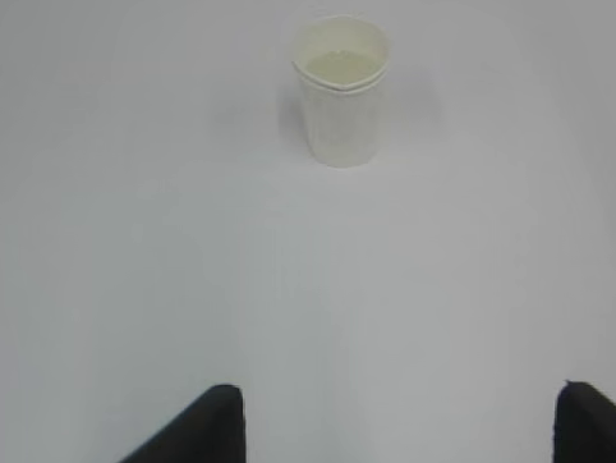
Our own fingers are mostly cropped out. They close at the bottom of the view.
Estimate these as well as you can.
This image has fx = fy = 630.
Input: the move, not forward, that aims the claw at the white paper cup located at (341,106)? No need to be exact.
Output: 35 mm left, 25 mm up
Input: How much does the wrist need to advance for the fingertips to be even with the white paper cup located at (341,106)? No need to be exact.
Output: 322 mm
